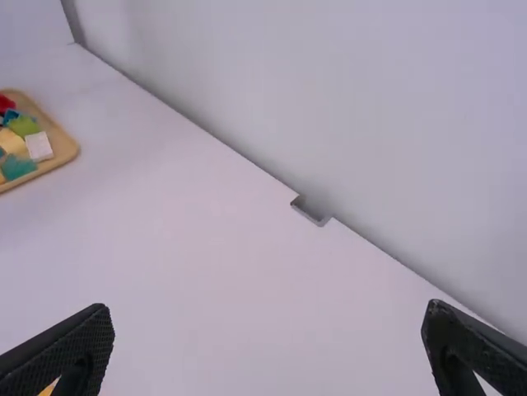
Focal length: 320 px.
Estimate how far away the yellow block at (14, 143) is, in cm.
50.3
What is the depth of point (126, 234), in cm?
45.4
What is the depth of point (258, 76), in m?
0.488
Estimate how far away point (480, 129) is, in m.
0.325
